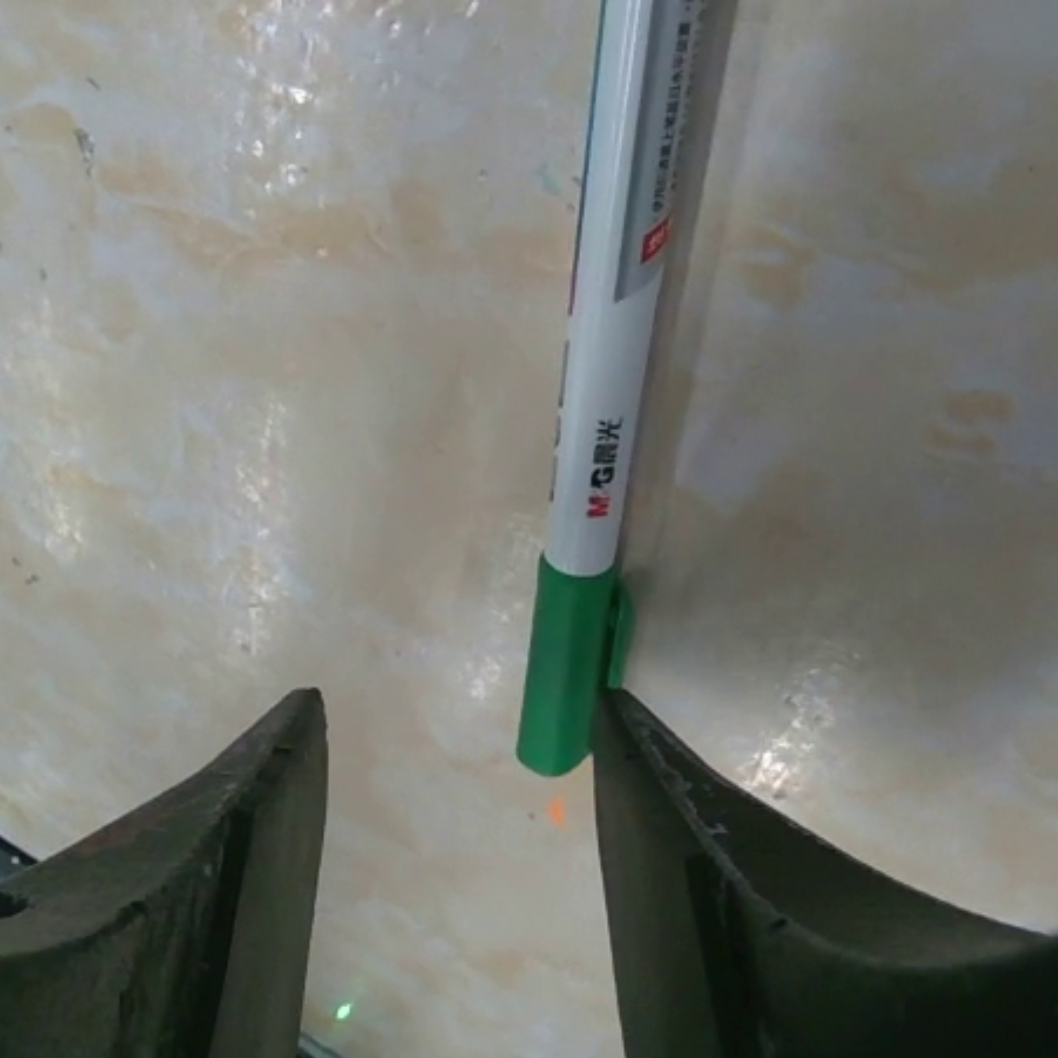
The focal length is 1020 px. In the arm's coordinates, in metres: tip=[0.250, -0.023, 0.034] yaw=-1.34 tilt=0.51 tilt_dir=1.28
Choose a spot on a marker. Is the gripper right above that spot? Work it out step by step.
Marker: pixel (573, 674)
Going straight down, the gripper lands at: (525, 622)
Gap right in the image ~ 0.013 m
Gap up in the image ~ 0.001 m
Image right, in the arm's axes = (cos(yaw), sin(yaw)) = (cos(-1.34), sin(-1.34)) = (0.229, -0.973)
Image up, in the arm's axes = (-sin(yaw), cos(yaw)) = (0.973, 0.229)
Move = gap right * image right + gap up * image up = 0.013 * (0.229, -0.973) + 0.001 * (0.973, 0.229) = (0.004, -0.012) m
Target = tip + move = (0.250, -0.023) + (0.004, -0.012) = (0.254, -0.035) m
Length of the move = sqrt(0.004**2 + (-0.012)**2) = 0.013 m
Lined up (within 0.02 m)? 0.013 < 0.02, so yes
